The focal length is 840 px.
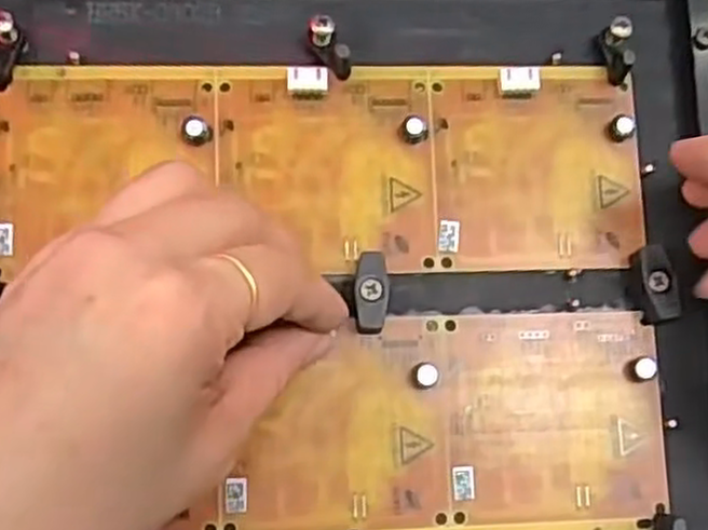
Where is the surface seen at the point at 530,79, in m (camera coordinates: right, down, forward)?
(0.059, -0.062, 0.285)

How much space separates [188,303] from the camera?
0.603 ft

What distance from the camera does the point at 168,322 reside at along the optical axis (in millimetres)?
182

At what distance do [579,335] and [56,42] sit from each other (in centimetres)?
19.7

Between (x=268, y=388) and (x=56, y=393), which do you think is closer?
(x=56, y=393)

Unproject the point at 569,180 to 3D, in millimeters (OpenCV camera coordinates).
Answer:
(73, -28, 284)

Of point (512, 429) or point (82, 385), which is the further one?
point (512, 429)

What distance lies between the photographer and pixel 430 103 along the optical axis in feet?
0.944

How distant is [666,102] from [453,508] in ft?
0.522

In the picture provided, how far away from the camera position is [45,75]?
0.283 meters

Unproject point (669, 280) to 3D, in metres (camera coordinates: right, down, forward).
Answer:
(0.102, 0.005, 0.268)

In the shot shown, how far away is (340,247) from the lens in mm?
276

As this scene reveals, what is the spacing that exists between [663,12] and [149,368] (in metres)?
0.224

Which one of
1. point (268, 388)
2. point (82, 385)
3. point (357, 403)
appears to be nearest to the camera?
point (82, 385)

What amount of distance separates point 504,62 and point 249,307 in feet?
0.473

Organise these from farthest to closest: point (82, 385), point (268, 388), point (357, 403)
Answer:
point (357, 403)
point (268, 388)
point (82, 385)

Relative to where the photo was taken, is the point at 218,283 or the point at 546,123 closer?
the point at 218,283

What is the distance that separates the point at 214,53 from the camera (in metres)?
0.289

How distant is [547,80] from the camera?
0.291 m

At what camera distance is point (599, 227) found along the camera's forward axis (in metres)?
0.282

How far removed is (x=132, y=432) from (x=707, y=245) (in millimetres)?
174

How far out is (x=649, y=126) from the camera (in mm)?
294

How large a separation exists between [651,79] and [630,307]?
84 millimetres
